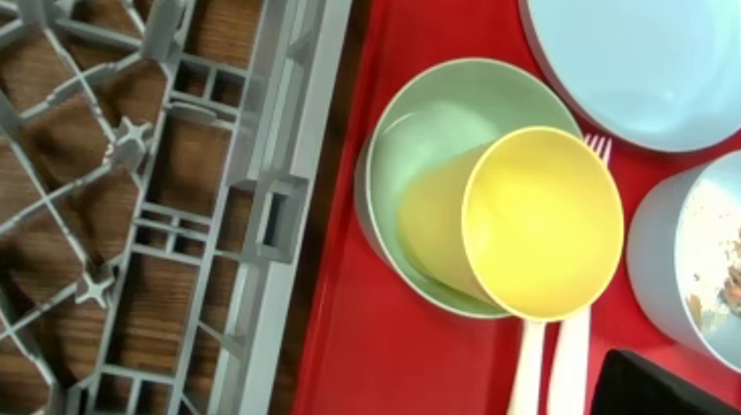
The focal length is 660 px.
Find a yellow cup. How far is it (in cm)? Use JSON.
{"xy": [511, 223], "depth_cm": 32.1}
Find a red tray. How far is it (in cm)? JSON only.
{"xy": [407, 365], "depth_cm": 33.2}
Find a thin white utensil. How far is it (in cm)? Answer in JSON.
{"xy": [565, 405], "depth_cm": 34.5}
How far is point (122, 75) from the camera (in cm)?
30.4
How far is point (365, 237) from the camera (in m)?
0.33
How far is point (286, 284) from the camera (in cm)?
21.8
